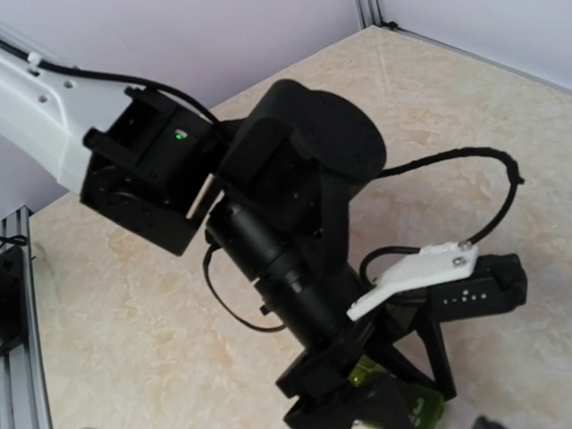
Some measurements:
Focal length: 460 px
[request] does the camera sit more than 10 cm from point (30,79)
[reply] yes
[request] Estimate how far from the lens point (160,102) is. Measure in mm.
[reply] 272 mm
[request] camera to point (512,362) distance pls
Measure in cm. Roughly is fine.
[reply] 32 cm
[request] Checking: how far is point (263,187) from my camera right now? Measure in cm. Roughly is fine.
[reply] 24 cm
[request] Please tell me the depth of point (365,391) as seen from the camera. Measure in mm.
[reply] 225 mm
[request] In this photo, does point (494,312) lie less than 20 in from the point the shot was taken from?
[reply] yes
